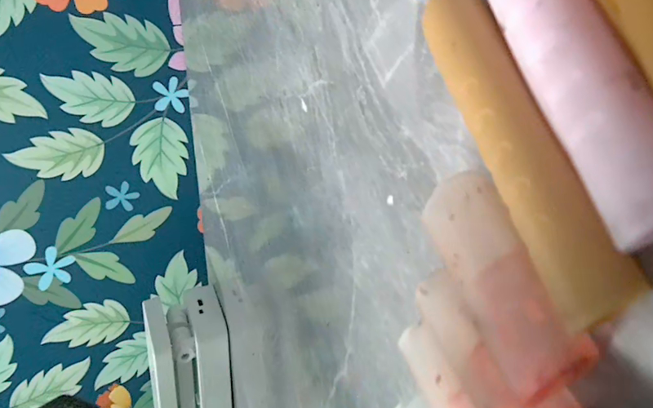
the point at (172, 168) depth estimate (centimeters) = 59.7
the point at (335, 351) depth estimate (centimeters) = 22.0
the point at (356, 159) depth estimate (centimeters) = 16.9
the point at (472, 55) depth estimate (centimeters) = 8.6
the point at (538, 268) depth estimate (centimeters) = 7.8
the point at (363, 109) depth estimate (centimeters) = 15.7
